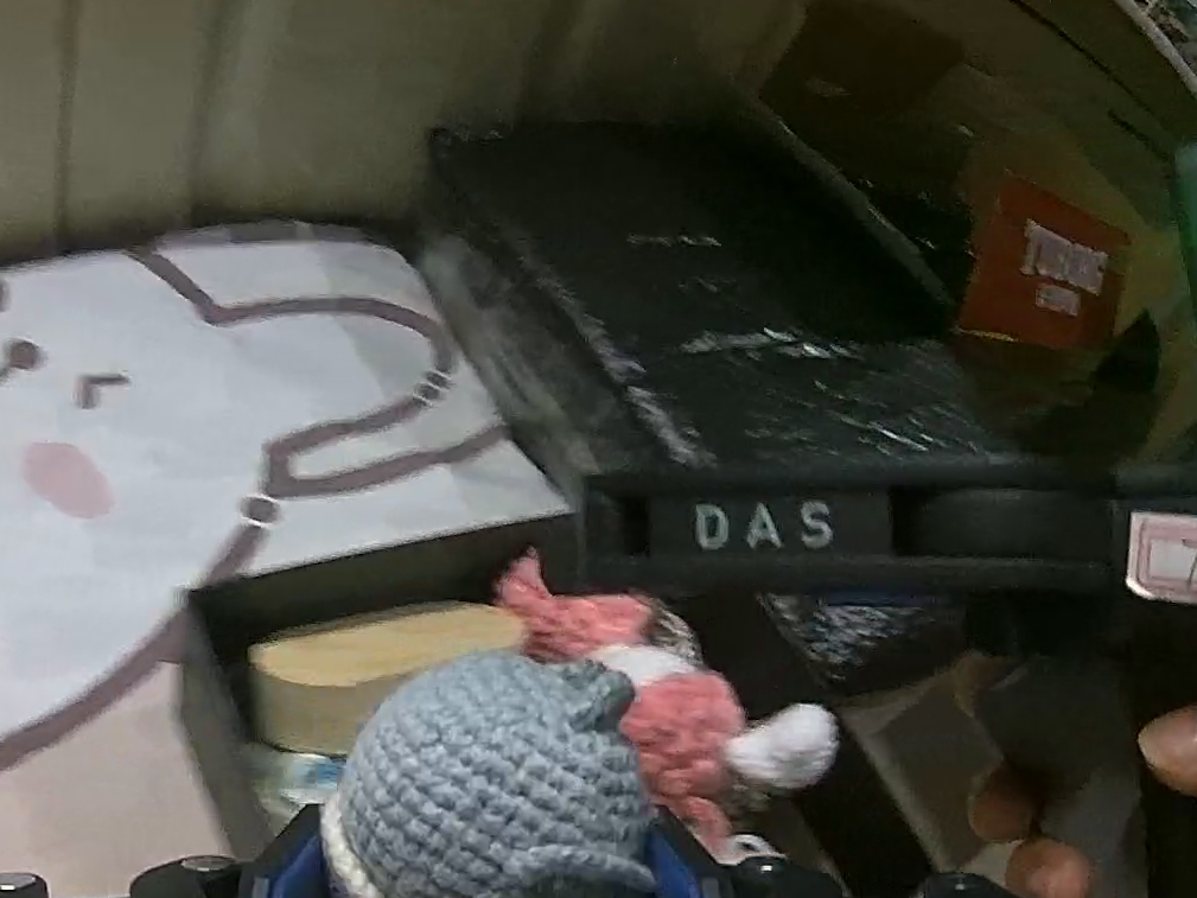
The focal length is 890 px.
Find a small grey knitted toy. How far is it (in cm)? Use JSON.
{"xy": [485, 821], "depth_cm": 11.1}
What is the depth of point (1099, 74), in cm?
49.5
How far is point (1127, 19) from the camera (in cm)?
44.7
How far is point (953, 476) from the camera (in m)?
0.123
